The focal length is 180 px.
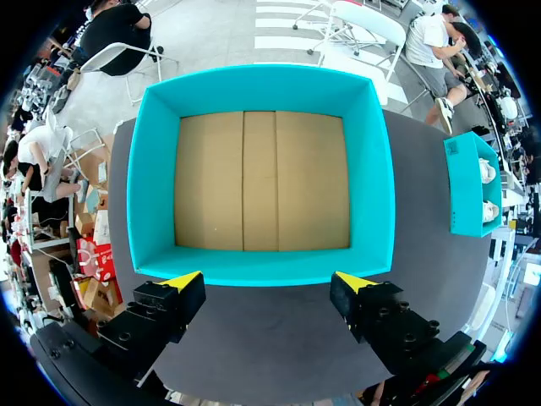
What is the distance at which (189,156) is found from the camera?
331mm

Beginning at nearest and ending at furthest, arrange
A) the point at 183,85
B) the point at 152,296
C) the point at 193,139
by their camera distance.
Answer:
the point at 152,296 < the point at 183,85 < the point at 193,139

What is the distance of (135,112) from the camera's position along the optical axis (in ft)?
3.492

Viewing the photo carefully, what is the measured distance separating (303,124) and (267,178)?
0.438 ft

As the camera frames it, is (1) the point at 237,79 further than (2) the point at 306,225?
No

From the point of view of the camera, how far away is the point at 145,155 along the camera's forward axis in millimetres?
230

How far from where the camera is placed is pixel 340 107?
11.70 inches

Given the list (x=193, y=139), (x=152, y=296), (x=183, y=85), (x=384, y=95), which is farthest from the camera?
(x=384, y=95)

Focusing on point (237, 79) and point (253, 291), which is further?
point (253, 291)

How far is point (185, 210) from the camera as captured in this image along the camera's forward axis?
33.3 centimetres

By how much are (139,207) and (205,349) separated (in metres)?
0.395

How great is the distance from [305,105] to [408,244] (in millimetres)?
406

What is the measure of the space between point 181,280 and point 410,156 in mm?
517

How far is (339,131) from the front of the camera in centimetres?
33.3

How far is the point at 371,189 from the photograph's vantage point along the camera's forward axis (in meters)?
0.252

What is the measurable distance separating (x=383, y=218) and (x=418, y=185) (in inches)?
10.48

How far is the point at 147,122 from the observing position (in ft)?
0.719

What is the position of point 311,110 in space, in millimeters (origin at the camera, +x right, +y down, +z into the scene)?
(87, -198, 321)

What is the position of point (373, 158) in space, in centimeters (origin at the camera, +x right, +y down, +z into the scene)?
(16.2, -7.5, 23.7)

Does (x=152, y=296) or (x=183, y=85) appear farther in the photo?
(x=183, y=85)

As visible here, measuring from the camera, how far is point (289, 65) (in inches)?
7.84

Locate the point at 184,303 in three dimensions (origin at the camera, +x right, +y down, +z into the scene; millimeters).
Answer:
(-44, 50, 76)

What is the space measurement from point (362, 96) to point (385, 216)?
0.663 ft
